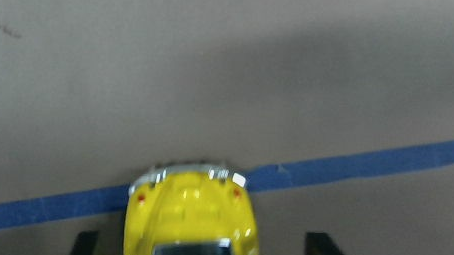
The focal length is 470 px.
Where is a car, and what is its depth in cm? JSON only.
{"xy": [190, 238], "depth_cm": 14.7}
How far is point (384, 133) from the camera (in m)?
0.172
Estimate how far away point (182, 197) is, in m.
0.158
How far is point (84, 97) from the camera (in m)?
0.171
